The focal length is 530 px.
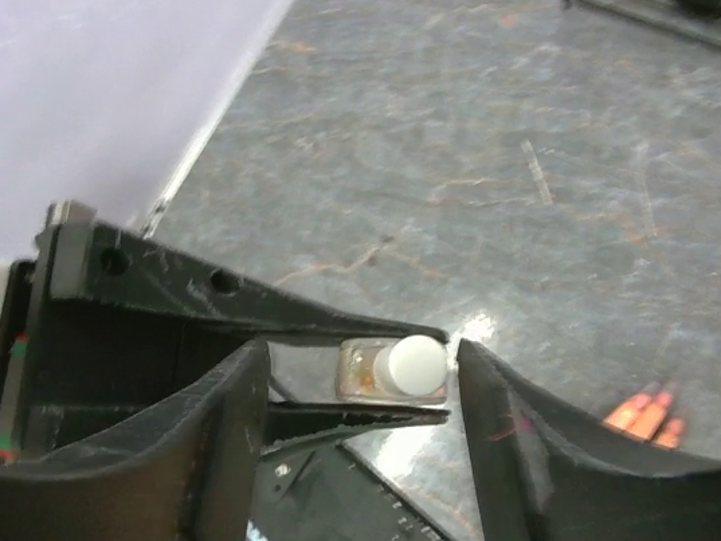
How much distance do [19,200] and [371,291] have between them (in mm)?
412

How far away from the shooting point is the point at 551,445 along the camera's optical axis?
0.250 ft

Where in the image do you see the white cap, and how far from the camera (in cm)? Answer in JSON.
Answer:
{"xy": [416, 363], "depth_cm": 16.0}

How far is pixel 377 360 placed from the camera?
16.2 cm

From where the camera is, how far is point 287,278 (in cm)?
56.3

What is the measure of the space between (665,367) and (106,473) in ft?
1.45

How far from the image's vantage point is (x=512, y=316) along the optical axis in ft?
1.51

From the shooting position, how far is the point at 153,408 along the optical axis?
0.10 m

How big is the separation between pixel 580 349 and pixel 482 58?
302 millimetres

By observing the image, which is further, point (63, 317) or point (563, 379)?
point (563, 379)

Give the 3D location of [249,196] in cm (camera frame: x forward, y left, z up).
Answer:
(60.8, 12.8, 8.5)

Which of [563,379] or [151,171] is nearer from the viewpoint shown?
[563,379]

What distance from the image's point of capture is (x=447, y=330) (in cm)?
48.1

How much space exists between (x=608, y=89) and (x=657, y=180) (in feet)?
0.32

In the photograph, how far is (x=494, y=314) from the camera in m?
0.47

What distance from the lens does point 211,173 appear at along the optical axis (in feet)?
2.10

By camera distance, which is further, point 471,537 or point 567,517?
point 471,537

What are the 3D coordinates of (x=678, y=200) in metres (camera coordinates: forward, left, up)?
(0.428, -0.264, 0.058)
